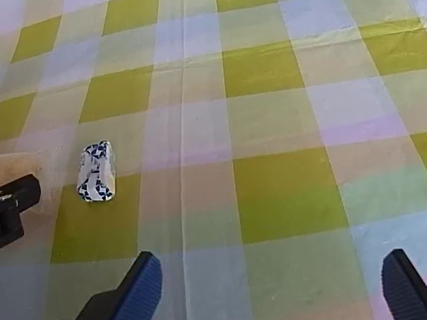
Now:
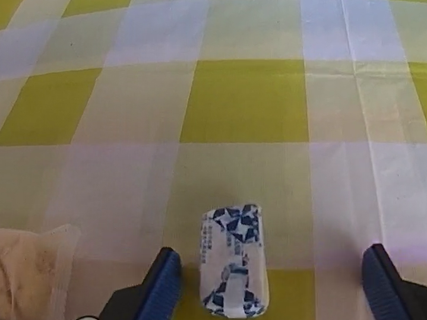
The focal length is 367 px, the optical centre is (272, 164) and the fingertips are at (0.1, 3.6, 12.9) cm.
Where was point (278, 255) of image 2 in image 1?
[124, 168]
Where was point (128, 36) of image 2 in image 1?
[52, 69]
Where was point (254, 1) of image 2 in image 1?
[128, 33]
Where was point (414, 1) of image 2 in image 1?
[238, 9]
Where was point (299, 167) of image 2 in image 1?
[140, 123]
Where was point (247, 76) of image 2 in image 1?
[118, 80]
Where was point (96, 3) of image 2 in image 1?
[32, 50]
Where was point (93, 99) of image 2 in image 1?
[32, 110]
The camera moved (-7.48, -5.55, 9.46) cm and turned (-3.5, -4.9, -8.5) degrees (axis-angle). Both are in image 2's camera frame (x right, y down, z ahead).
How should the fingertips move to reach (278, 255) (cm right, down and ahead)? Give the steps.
Same point in image 1: (124, 168)
Lens distortion: large, but it mostly cancels out here
Corrected for the turn = (124, 168) rotated by (3.5, 4.9, 8.5) degrees = (162, 127)
Disparity in y = 127 - 255 = -128 px
Pixels from centre = 127 - 164 = -37 px
Depth = (focal length · move down - pixels from centre · move ahead) / disparity = (367 · (-5.55) - (-37) · 9.46) / (-128) = (-2036.85 - (-350.02)) / (-128) = -1686.83 / (-128) = 13.2 cm
Right of the camera = (x - centre x) · depth / focal length = (278 - 272) · 13.2 / 367 = 0.2 cm
Down from the camera = (y - centre y) · depth / focal length = (255 - 164) · 13.2 / 367 = 3.3 cm
From the fingertips = (right, down, depth) - fingertips = (0.2, 3.3, 13.2) - (0.1, 3.6, 12.9) = (0.1, -0.3, 0.3) cm
Between the fingers? yes
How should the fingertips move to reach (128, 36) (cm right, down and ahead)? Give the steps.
Same point in image 1: (52, 69)
Lens distortion: too large to triangulate
Depth ≈ 20.2 cm
Right of the camera ≈ -8.8 cm
Down from the camera ≈ -7.8 cm
From the fingertips = (right, down, depth) - fingertips = (-8.8, -7.8, 20.2) - (0.1, 3.6, 12.9) = (-8.9, -11.4, 7.3) cm
Between the fingers? no
